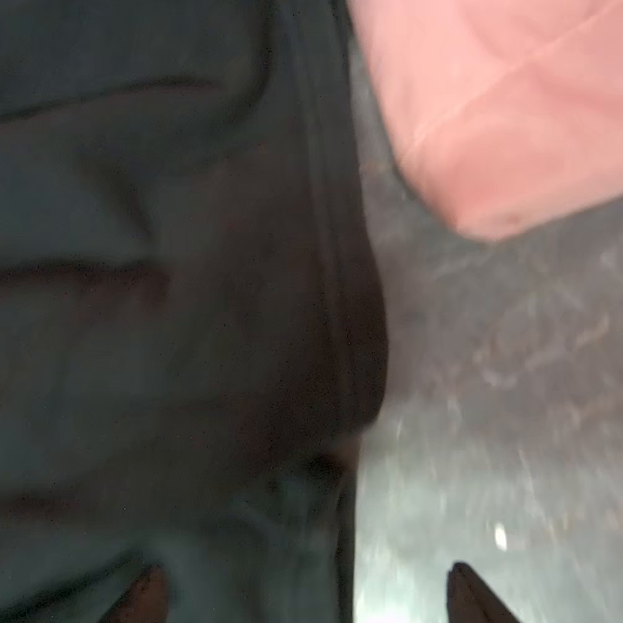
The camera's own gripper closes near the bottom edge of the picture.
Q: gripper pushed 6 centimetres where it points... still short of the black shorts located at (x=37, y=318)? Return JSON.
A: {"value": true}
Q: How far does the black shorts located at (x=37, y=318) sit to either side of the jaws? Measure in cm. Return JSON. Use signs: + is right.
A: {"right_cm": -8.9}
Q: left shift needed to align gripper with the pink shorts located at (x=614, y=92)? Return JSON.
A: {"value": false}
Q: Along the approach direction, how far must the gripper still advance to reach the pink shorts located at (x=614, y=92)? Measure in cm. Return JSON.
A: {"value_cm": 7.6}
